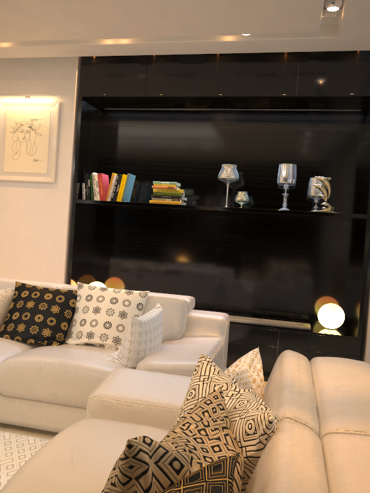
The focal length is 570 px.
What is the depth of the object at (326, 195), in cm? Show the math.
Edges: (321, 176), (325, 211)
True size ≈ 29.1 cm
Size in the image = sqrt((325 - 321)^2 + (211 - 176)^2) = 35 px
Depth = focal length * true size / size in the image = 570 * 29.1 / 35 = 473.9 cm
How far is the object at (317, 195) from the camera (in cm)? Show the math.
Edges: (316, 176), (312, 211)
True size ≈ 30.0 cm
Size in the image = sqrt((316 - 312)^2 + (211 - 176)^2) = 35 px
Depth = focal length * true size / size in the image = 570 * 30.0 / 35 = 488.6 cm
